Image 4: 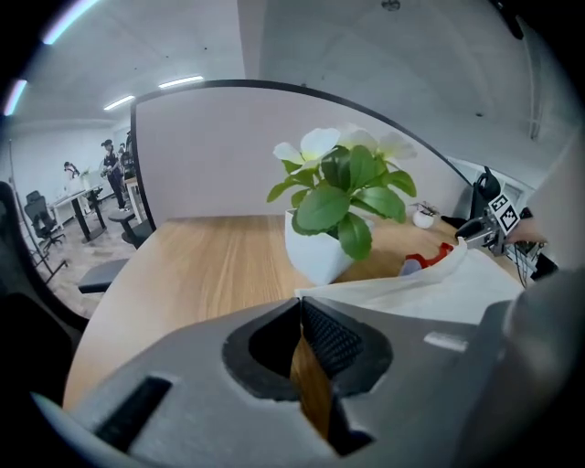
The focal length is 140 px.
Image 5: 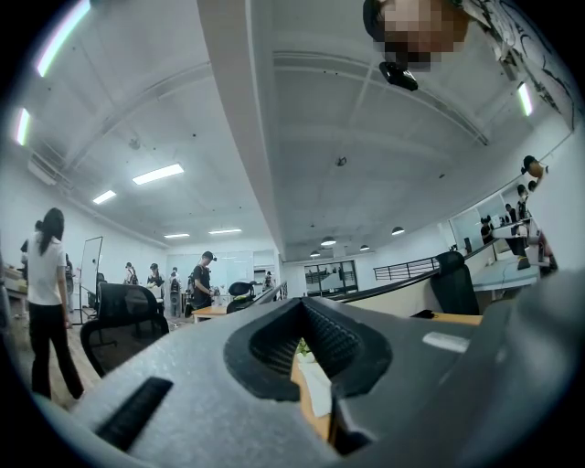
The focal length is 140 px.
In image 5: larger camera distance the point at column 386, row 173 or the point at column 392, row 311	the point at column 386, row 173
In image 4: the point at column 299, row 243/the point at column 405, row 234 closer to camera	the point at column 299, row 243
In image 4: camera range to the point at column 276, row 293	13 cm
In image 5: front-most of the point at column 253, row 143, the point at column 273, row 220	the point at column 253, row 143
